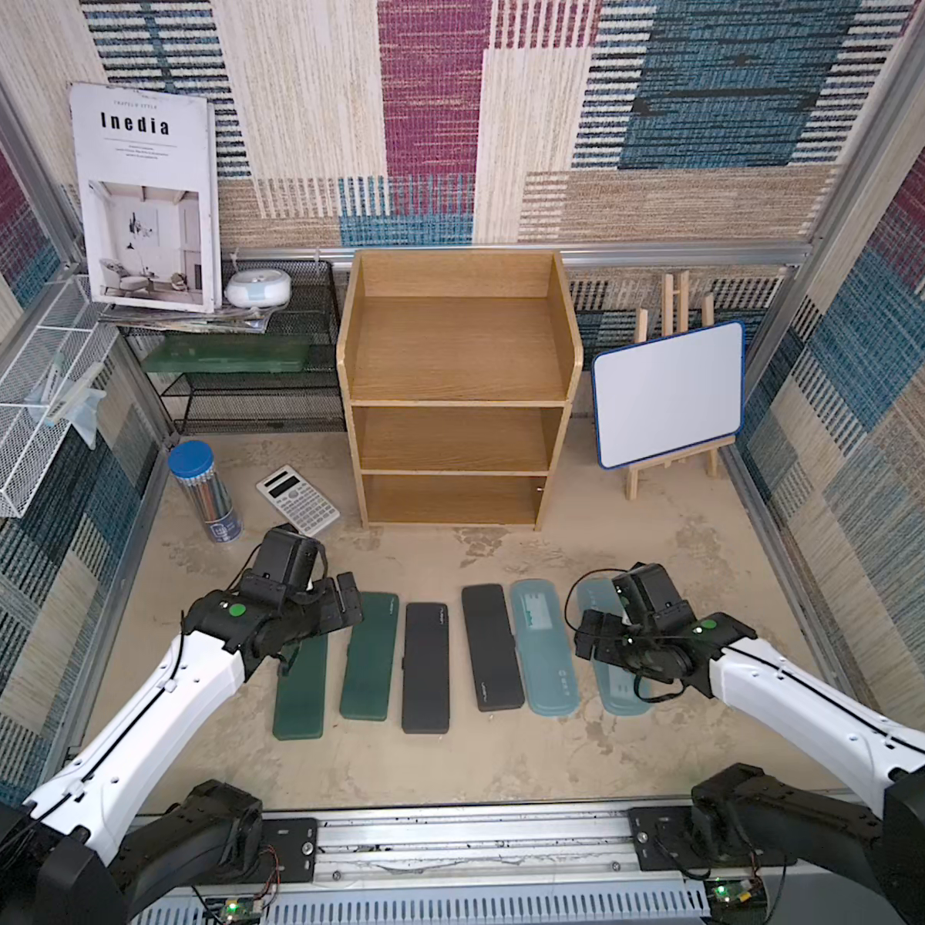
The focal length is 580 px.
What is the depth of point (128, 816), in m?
0.434
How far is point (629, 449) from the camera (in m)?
1.033
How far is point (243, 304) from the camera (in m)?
0.883
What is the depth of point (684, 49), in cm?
75.2
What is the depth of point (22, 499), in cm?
68.5
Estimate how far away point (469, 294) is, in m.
0.975
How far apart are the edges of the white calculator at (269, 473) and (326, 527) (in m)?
0.170
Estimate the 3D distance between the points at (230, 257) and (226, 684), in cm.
68.6
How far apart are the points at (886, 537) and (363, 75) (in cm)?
97.3
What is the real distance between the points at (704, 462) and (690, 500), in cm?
8.6
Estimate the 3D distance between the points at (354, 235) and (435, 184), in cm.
15.2
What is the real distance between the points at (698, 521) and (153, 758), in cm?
95.7
